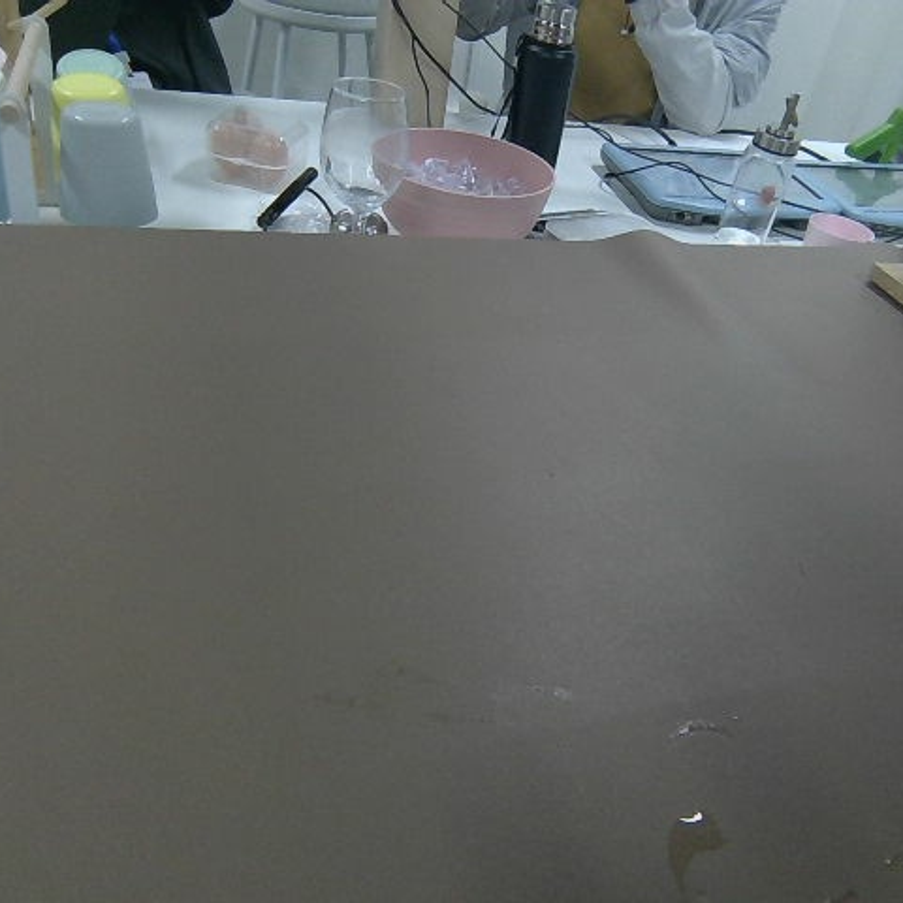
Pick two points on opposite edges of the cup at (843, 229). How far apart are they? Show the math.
True size ≈ 7.4 cm
Endpoints: (806, 229), (871, 229)
Size in pixels = 871 - 806 = 65 px
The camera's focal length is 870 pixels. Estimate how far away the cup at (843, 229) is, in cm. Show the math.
Depth = focal length * true size / size in pixels = 870 * 7.4 / 65 = 99.0 cm
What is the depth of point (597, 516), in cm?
48.4
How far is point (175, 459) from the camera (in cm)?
46.0
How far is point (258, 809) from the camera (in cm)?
31.8
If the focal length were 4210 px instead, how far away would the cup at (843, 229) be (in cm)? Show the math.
Depth = focal length * true size / size in pixels = 4210 * 7.4 / 65 = 479.3 cm
